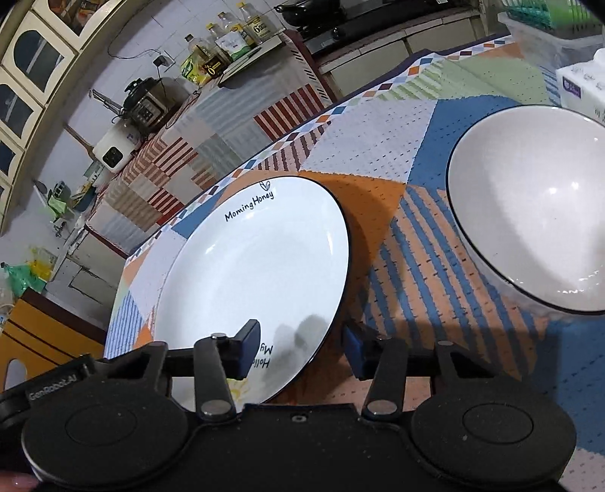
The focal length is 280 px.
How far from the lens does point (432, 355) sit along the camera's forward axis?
84mm

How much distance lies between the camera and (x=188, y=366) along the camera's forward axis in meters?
0.091

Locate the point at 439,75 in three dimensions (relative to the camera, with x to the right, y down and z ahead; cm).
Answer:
(15.6, -20.7, 23.3)

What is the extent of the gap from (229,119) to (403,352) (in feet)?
3.507

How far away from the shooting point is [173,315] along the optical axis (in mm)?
246

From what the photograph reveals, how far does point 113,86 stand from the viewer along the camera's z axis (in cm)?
102.1

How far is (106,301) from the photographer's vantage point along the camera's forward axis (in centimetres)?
172.2

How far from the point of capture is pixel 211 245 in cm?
27.2

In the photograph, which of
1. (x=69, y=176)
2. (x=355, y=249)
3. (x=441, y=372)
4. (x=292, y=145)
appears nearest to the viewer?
(x=441, y=372)

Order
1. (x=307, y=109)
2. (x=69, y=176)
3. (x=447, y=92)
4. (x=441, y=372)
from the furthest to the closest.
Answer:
(x=69, y=176), (x=307, y=109), (x=447, y=92), (x=441, y=372)

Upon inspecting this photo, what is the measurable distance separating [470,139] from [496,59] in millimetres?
246

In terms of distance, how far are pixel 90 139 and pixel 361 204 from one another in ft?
5.769

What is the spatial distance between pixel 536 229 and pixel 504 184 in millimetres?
32

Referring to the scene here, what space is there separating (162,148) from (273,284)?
1050 millimetres

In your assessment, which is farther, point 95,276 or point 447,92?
point 95,276

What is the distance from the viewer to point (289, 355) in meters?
0.172

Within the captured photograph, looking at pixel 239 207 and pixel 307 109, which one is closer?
pixel 239 207

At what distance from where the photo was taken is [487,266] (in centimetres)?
8.6

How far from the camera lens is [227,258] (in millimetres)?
262

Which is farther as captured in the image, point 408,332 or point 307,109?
point 307,109

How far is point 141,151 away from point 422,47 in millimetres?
1267

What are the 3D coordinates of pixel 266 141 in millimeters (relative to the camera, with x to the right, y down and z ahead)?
(-129, -477, 1040)

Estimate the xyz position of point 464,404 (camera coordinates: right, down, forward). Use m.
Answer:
(0.039, 0.033, 0.052)
